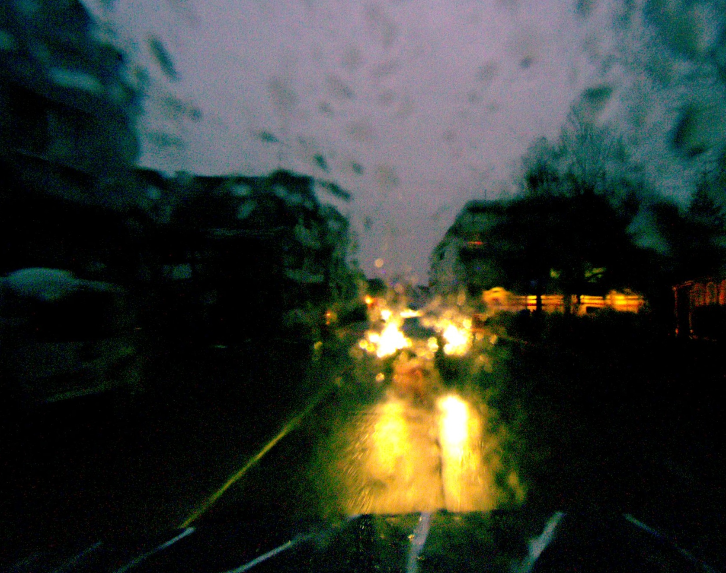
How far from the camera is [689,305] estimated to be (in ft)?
39.0

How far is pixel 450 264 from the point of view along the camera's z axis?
47.7m

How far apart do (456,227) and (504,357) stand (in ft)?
108

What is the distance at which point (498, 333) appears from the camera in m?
19.7

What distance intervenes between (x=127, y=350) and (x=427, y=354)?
5.74 m

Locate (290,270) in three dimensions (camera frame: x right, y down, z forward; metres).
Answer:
(-3.46, -0.80, 21.08)

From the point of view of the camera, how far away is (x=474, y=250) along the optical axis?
142 ft

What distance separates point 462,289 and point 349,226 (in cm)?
1353

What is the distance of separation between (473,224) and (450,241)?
6.01 m

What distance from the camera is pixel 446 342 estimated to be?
30.7ft

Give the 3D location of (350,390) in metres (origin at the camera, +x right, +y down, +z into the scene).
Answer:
(-0.21, 2.14, 8.11)

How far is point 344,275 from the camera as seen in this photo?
3337cm

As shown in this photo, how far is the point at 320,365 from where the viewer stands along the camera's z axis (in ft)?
37.2

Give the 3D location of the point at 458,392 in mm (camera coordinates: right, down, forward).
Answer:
(1893, 2041, 7304)

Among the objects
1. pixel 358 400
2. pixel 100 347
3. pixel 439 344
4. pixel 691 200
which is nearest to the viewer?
pixel 100 347

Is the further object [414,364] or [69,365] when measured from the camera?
[414,364]

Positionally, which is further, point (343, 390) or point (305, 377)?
point (305, 377)

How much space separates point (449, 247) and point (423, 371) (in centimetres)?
4218

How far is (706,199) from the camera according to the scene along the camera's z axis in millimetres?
16588

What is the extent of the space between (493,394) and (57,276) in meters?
9.51

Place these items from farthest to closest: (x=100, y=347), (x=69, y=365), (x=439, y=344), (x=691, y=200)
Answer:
(x=691, y=200) > (x=439, y=344) > (x=100, y=347) > (x=69, y=365)

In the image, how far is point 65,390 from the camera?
4.68m

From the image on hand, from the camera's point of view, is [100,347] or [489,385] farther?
[489,385]
